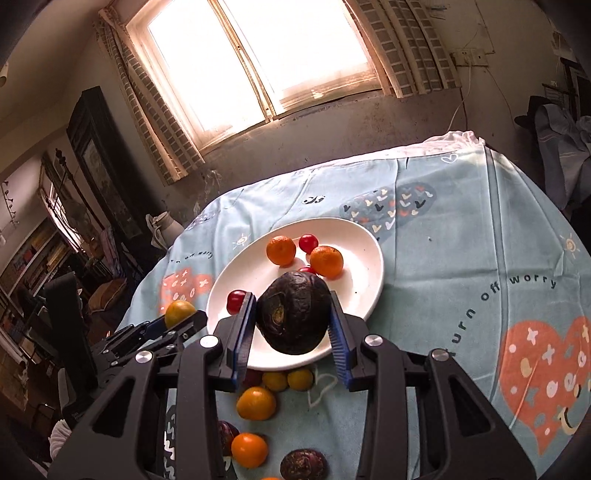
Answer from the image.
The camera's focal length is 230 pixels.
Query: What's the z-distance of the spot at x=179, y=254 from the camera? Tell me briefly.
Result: The spot at x=179, y=254 sits about 548 mm away.
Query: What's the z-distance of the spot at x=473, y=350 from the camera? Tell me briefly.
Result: The spot at x=473, y=350 sits about 140 mm away.
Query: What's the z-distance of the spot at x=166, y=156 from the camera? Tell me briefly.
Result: The spot at x=166, y=156 sits about 1010 mm away.
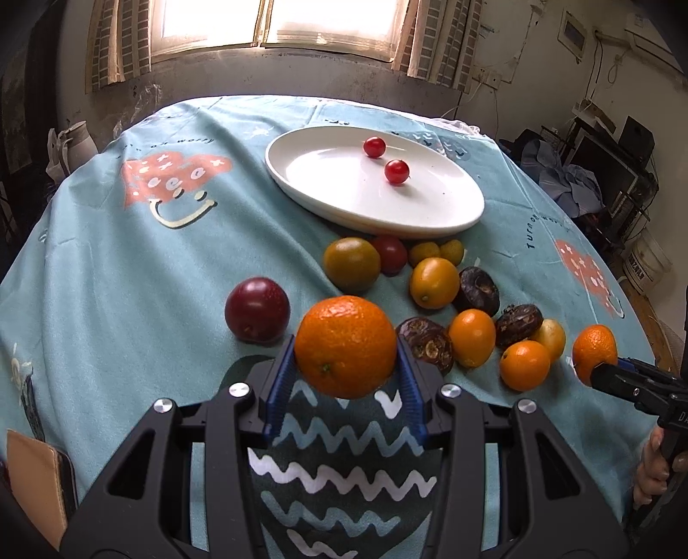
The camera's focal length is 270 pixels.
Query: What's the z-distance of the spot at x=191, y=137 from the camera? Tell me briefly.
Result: The spot at x=191, y=137 sits about 325 mm away.
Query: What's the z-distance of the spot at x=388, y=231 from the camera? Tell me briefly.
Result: The spot at x=388, y=231 sits about 204 mm away.
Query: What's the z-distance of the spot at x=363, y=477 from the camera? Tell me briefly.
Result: The spot at x=363, y=477 sits about 108 mm away.
